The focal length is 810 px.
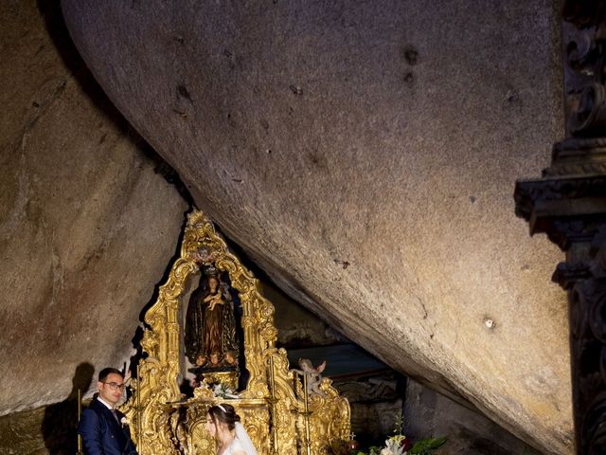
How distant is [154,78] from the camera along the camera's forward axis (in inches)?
150

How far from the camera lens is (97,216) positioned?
5.08m

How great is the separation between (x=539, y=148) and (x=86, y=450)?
11.0ft

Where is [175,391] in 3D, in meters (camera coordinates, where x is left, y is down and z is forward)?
(0.86, 1.11, 5.50)

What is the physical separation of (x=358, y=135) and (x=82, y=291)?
2.64 meters

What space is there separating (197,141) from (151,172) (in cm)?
163

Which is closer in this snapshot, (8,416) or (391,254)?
(391,254)

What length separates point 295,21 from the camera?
10.4 feet

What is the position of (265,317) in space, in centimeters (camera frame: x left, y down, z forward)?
(26, 61, 558)

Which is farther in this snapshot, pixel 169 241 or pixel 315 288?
pixel 169 241

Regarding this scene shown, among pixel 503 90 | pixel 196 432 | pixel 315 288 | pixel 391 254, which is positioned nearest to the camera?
pixel 503 90

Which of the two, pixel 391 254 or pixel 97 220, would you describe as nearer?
pixel 391 254

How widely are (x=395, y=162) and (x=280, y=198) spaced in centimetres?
77

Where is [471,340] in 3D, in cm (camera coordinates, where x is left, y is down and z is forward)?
(-68, 46, 331)

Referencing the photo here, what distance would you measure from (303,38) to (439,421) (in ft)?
11.4

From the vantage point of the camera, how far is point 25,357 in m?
4.84

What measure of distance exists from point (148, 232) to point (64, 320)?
87 centimetres

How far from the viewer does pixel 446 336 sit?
11.1 feet

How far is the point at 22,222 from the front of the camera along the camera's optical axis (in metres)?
4.45

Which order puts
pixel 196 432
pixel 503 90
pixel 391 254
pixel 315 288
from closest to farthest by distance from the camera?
pixel 503 90, pixel 391 254, pixel 315 288, pixel 196 432

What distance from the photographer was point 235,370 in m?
5.64

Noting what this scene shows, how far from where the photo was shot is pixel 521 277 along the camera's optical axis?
3.04 metres

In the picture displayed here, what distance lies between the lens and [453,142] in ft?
9.87
